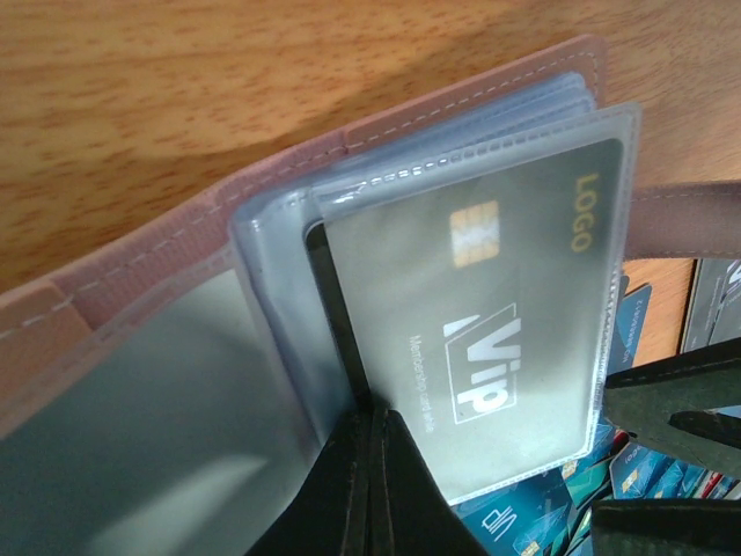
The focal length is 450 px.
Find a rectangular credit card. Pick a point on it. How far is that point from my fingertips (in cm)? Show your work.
Where the fingertips would meet: pixel (369, 435), depth: about 9.5 cm
Rectangular credit card: pixel (475, 280), depth: about 8.0 cm
Ahead = object depth - fingertip depth = 8.0 - 9.5 = -1.5 cm
Right of the fingertips: about 1.8 cm
Down from the fingertips: about -3.3 cm
Total distance = sqrt(ahead^2 + right^2 + down^2) = sqrt((-1.5)^2 + 1.8^2 + (-3.3)^2) = 4.0 cm
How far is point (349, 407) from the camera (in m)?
0.090
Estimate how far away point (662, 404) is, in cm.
10.2
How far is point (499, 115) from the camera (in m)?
0.074
